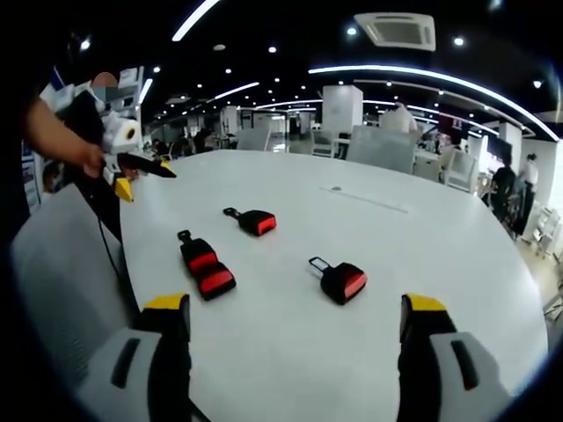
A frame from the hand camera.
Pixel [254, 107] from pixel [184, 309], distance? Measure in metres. roughly 7.242 metres
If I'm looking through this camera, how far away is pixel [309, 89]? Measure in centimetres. 515.6 centimetres or so.
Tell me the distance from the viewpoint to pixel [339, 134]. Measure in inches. Pixel [339, 134] sits about 174.0 inches away.
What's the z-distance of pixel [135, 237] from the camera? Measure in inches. It's 12.9 inches away.
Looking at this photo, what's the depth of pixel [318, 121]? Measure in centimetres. 553.6 centimetres.
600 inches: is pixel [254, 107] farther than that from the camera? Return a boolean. false
